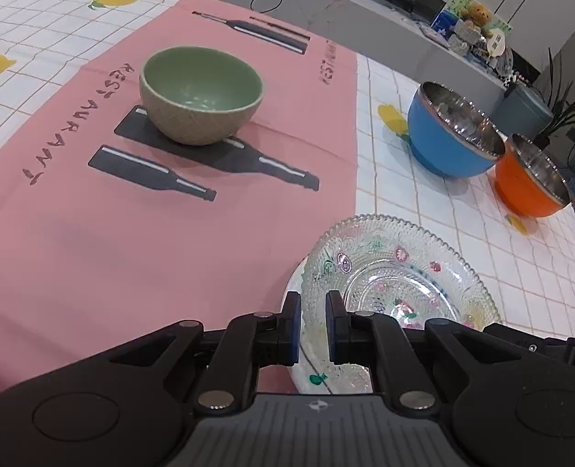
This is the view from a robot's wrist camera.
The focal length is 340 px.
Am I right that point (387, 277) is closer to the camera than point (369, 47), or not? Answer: Yes
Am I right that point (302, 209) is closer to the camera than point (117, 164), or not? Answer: No
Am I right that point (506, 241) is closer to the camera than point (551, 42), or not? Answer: Yes
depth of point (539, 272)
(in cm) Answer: 33.8 cm
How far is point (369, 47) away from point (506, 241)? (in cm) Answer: 129.2 cm
